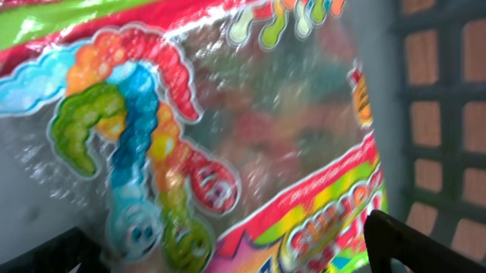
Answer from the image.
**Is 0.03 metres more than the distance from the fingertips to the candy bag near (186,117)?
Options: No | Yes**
No

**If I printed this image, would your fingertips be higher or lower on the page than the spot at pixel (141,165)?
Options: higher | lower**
lower

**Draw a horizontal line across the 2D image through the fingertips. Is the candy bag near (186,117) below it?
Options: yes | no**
no

